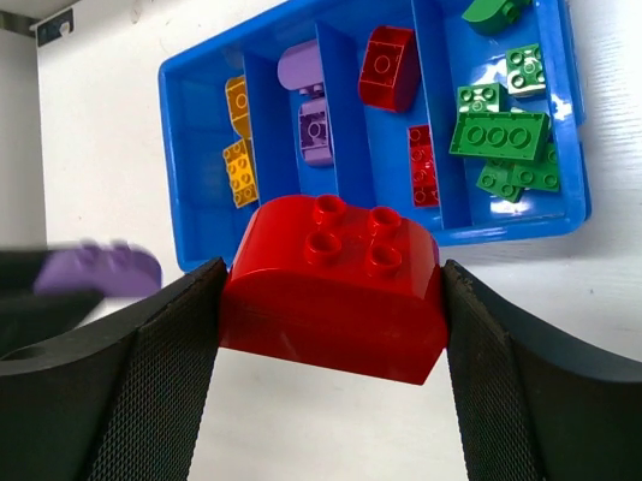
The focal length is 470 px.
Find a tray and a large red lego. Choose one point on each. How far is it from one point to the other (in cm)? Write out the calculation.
Tray: at (387, 168), depth ≈ 40.4 cm
Large red lego: at (330, 284), depth ≈ 11.9 cm
Difference in the image plane ≈ 6.9 cm
Depth difference = 40.4 - 11.9 = 28.5 cm
Total distance = √(difference in the image plane² + depth difference²) = √(6.9² + 28.5²) = 29.3 cm
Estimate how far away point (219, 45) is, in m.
0.399
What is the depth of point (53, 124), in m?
0.724
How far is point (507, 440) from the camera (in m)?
0.087
